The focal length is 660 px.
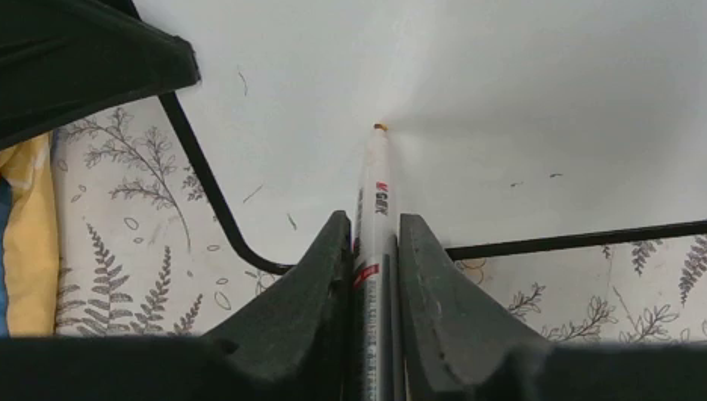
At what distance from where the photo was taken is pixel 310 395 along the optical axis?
0.07m

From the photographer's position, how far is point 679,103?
0.19 meters

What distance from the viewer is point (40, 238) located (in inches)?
11.89

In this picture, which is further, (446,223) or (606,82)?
(446,223)

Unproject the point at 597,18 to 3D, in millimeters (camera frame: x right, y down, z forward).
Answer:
(68, -50, 174)

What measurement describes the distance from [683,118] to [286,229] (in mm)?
138

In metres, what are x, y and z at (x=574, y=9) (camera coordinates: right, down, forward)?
(0.061, -0.052, 0.173)

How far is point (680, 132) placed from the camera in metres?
0.19

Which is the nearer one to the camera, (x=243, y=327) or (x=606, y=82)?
(x=243, y=327)

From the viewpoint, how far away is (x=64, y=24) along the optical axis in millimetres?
181

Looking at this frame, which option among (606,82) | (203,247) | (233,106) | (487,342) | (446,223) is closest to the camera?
(487,342)

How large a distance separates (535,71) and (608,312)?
105 millimetres

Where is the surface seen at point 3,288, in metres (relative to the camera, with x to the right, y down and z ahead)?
(-0.153, 0.038, 0.296)

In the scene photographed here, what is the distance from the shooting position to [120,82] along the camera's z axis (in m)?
0.20

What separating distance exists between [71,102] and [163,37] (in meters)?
0.03

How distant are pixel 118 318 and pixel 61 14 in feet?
0.51

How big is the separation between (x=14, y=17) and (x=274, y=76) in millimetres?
72

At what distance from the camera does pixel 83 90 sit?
0.640 feet

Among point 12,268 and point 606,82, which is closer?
point 606,82

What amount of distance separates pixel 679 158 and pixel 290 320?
160 mm

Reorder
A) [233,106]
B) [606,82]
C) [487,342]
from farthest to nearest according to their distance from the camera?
[233,106]
[606,82]
[487,342]

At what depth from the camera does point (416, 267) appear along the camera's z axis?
0.357 ft

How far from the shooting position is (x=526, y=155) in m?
0.21
